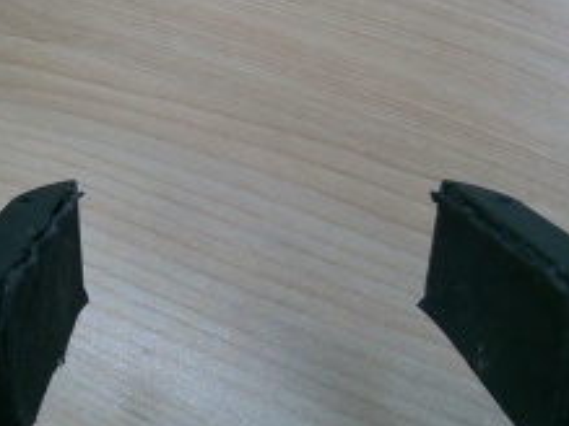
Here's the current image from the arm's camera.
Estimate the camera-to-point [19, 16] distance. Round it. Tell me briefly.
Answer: I'd estimate 20 cm.
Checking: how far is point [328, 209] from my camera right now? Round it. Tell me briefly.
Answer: Roughly 16 cm from the viewpoint.
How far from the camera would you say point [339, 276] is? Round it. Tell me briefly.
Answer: 15 cm from the camera.
